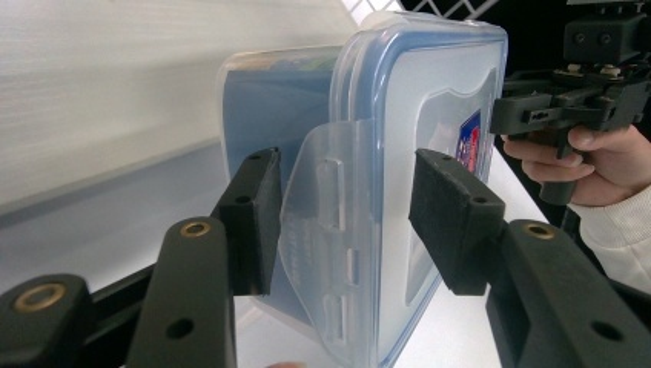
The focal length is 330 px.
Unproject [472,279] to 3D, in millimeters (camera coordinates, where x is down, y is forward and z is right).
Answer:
(24, 85, 37)

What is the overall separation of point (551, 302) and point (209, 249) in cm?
6.3

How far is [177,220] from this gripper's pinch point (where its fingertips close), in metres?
0.107

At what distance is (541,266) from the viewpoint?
63mm

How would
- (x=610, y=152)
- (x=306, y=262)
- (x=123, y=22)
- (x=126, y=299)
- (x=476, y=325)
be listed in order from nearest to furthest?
(x=126, y=299) < (x=306, y=262) < (x=123, y=22) < (x=610, y=152) < (x=476, y=325)

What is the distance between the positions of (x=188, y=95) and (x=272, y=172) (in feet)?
0.439

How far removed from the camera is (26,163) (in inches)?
5.35

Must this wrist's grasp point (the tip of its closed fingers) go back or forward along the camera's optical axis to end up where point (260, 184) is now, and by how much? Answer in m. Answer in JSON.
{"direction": "back", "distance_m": 0.019}

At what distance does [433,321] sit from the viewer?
0.265 metres

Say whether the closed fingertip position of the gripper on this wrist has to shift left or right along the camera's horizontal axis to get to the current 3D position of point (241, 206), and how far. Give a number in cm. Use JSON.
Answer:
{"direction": "left", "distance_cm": 2.5}

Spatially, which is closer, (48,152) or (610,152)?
(48,152)

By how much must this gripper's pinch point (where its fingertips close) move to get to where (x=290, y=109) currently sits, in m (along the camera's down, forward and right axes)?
(-0.022, 0.010, -0.017)

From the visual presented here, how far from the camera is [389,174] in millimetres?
113

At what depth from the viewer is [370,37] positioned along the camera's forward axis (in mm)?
98

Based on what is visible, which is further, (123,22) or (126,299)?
(123,22)

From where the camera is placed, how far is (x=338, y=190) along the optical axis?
0.102m

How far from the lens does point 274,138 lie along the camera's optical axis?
0.128m

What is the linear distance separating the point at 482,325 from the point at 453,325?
48mm

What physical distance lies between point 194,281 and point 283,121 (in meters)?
0.074

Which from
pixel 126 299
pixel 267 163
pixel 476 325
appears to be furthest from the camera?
pixel 476 325

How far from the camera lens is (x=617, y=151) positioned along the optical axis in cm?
25.5

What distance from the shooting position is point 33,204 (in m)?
0.137

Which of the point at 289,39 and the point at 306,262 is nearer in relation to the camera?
the point at 306,262

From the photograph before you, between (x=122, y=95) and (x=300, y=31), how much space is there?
0.180 m

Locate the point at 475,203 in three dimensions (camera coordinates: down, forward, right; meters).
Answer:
(0.004, 0.078, 0.035)

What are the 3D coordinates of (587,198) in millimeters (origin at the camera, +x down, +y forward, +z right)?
(13, 307, 243)
